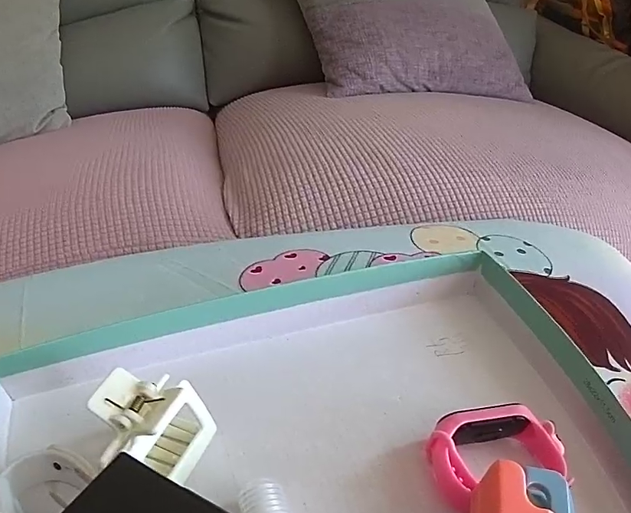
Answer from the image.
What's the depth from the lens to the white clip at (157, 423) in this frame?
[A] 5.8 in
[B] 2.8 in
A
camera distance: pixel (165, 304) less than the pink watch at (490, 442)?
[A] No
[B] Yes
A
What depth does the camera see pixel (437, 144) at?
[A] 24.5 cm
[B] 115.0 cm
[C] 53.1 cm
C
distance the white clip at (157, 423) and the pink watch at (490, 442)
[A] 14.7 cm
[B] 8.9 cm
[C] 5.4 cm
A
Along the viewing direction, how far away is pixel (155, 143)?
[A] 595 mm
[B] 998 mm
A
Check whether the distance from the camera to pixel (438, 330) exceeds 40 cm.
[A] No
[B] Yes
A
